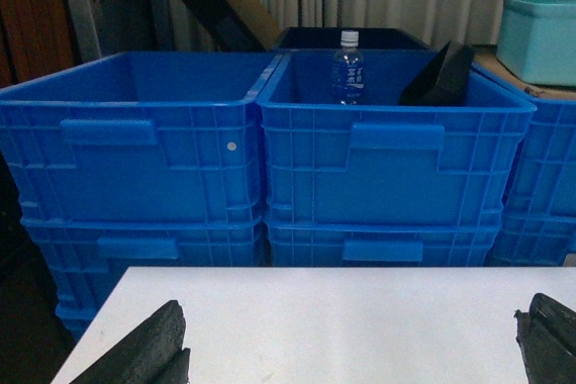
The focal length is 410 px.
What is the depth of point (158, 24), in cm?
104.8
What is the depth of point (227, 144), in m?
0.47
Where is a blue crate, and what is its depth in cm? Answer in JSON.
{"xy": [375, 163], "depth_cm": 48.3}
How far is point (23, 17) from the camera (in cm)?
71.5
